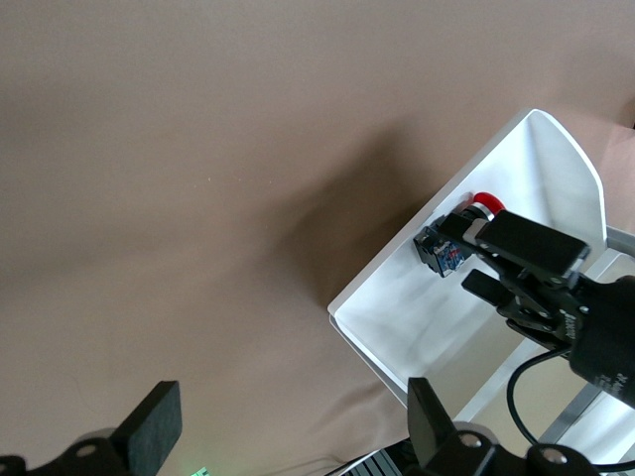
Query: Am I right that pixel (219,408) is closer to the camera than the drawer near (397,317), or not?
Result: No.
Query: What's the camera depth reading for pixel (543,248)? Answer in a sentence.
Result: Pixel (543,248) appears at a camera distance of 27.5 cm.
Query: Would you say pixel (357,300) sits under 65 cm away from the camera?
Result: Yes.
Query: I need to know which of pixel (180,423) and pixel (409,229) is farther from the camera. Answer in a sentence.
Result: Measured from the camera, the farther of pixel (180,423) and pixel (409,229) is pixel (409,229).
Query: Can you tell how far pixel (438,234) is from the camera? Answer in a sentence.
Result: The camera is separated from pixel (438,234) by 33.3 cm.
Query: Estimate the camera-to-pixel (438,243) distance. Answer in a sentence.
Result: The distance from the camera to pixel (438,243) is 33.5 cm.
